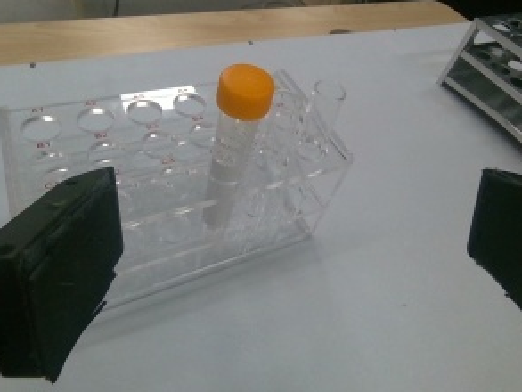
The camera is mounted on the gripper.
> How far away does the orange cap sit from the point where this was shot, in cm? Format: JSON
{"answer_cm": 14.0}
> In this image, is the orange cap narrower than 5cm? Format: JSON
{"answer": true}
